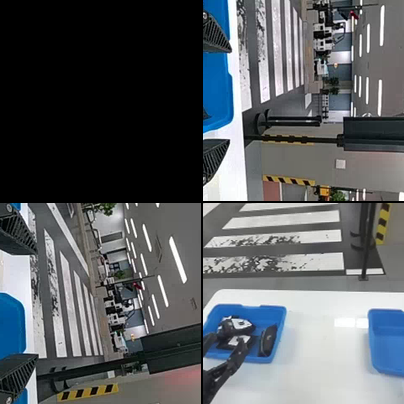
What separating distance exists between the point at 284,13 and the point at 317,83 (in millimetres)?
3881

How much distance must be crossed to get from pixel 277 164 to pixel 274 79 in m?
1.533

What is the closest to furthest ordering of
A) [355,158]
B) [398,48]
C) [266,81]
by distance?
1. [355,158]
2. [266,81]
3. [398,48]

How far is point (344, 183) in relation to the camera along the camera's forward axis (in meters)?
2.539

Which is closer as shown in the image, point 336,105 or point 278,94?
point 278,94

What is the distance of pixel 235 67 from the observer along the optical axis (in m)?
0.596

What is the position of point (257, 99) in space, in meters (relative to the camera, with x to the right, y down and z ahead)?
(-0.679, -0.018, 2.599)

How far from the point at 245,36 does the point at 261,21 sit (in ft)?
2.127

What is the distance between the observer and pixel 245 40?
2.224m

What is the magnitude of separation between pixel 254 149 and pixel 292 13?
3894 millimetres

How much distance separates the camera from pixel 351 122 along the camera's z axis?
69.24 inches

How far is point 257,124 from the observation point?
2.552m

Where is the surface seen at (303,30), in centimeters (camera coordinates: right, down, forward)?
(0.3, -256.6, 663.3)

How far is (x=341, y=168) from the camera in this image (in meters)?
2.520

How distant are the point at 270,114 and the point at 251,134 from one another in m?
0.744

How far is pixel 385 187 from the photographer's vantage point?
245.7 cm

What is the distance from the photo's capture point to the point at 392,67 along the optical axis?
511.4 cm

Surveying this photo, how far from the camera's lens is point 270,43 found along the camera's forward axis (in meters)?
3.148

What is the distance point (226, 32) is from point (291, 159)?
7.951 ft

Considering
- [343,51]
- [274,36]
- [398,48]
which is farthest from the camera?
[343,51]

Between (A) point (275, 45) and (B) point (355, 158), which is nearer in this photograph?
(B) point (355, 158)

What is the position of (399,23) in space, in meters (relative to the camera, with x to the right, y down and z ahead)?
(2.400, -1.953, 4.678)

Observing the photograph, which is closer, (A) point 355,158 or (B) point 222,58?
(B) point 222,58
